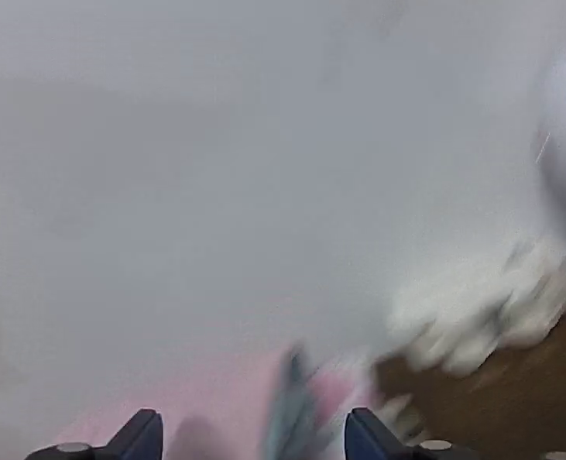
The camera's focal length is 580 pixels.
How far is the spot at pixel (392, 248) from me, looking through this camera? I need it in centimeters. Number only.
33
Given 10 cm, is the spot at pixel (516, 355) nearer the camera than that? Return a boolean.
false
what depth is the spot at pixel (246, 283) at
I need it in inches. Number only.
14
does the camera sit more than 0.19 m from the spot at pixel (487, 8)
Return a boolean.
true
